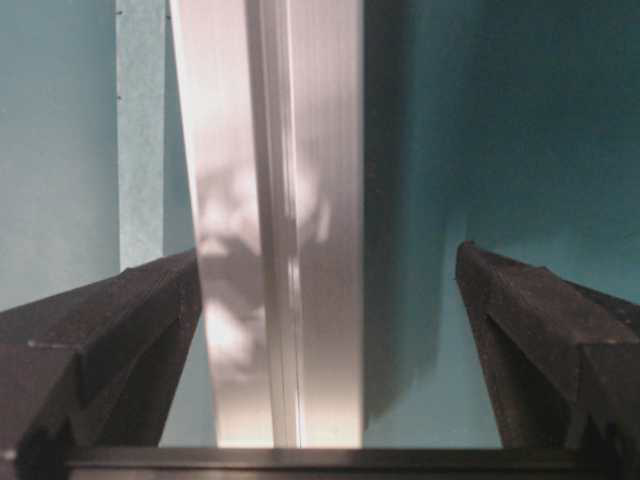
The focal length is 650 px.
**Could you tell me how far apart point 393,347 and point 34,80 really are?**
Approximately 11.9 centimeters.

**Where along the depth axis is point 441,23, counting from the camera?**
Approximately 15.6 centimeters.

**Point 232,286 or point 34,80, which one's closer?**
Point 232,286.

